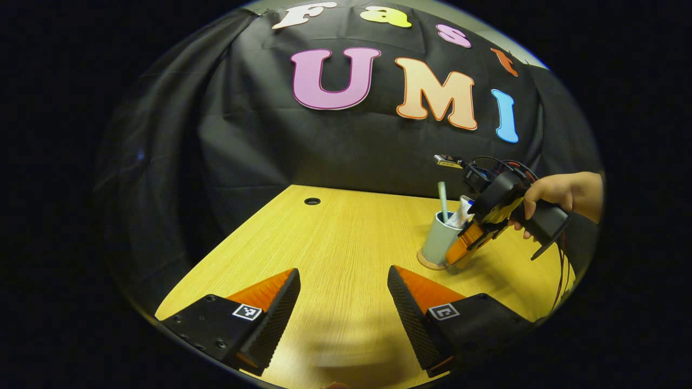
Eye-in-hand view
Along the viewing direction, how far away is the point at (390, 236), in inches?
The camera is 15.8 in from the point at (390, 236).
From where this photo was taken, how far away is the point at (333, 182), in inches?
Close to 25.2 in.
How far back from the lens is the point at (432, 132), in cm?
Close to 52.3 cm.
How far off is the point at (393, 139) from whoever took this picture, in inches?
Around 21.5 in.
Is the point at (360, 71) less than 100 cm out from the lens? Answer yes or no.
Yes
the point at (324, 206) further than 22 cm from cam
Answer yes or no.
Yes
